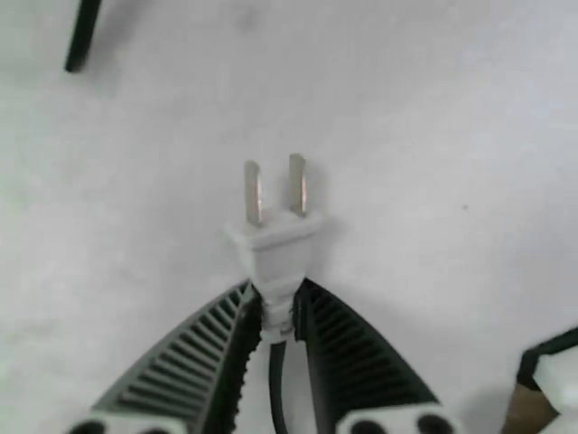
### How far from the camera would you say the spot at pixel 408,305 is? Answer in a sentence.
I'd say 0.129 meters.

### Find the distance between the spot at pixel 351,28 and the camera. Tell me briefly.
Close to 0.099 meters.

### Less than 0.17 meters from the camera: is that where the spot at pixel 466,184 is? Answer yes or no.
Yes.

